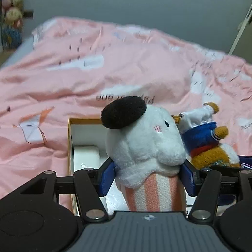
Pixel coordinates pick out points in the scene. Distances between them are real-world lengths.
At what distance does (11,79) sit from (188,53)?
83.2cm

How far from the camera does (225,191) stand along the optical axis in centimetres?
8.5

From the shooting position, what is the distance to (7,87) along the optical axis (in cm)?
42.0

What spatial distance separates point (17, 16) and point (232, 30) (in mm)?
2377

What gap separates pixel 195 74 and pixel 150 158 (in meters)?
0.637

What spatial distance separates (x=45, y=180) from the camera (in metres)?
0.084

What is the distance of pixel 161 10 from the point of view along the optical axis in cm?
159.1

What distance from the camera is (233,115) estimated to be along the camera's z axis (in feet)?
1.928

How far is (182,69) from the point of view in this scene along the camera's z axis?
1.882ft

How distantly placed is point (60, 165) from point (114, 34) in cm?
70.0

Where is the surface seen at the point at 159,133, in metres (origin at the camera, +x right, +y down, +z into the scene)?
(0.024, 0.005, 0.129)

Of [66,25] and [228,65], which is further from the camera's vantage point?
[228,65]

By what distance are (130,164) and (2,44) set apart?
2148 millimetres

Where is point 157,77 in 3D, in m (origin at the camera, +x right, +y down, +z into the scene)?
(0.094, -0.149, 0.532)

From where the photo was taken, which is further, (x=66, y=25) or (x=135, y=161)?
(x=66, y=25)

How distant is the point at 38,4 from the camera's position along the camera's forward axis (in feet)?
4.639

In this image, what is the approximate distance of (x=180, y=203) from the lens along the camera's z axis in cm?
12.2

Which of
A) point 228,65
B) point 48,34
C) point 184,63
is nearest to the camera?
point 184,63

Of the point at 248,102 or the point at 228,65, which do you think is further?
the point at 228,65

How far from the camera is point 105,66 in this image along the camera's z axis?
567 millimetres

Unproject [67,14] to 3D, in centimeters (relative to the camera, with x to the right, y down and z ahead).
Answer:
(-64.7, -114.6, 156.5)

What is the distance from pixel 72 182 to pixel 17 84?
460 mm

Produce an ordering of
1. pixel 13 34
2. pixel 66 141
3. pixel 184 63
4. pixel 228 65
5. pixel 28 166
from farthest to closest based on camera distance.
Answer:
pixel 13 34 → pixel 228 65 → pixel 184 63 → pixel 66 141 → pixel 28 166
